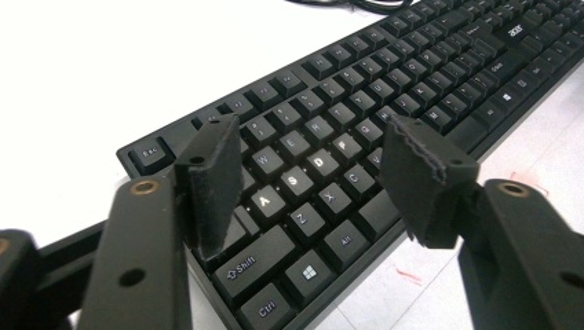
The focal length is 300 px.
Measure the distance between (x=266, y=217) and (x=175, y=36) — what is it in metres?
0.18

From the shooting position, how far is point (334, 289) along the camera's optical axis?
0.440 ft

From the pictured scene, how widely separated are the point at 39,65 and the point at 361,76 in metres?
0.22

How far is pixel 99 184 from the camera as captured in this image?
165 millimetres

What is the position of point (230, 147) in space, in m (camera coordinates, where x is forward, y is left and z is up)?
(0.098, 0.020, 0.005)

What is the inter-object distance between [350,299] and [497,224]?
3.88 inches

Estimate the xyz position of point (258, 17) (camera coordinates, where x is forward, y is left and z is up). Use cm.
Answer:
(26.0, 2.8, 12.9)

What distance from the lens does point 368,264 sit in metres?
0.14

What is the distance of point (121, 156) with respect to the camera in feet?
0.51

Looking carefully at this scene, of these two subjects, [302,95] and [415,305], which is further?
[302,95]

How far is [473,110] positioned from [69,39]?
0.30 meters

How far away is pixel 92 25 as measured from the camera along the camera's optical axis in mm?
233

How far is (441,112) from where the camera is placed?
192 mm

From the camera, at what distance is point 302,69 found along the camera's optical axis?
20.3 cm

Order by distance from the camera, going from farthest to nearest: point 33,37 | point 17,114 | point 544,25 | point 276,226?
point 544,25
point 33,37
point 17,114
point 276,226

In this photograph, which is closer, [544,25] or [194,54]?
[194,54]

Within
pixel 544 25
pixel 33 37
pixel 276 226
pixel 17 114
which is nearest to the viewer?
pixel 276 226

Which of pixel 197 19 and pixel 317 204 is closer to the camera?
pixel 317 204

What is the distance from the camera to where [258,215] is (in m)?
0.15

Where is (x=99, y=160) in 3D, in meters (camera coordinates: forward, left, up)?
(0.172, 0.111, 0.002)

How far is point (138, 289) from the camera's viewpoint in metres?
0.05

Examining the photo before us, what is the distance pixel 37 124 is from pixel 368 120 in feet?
0.66
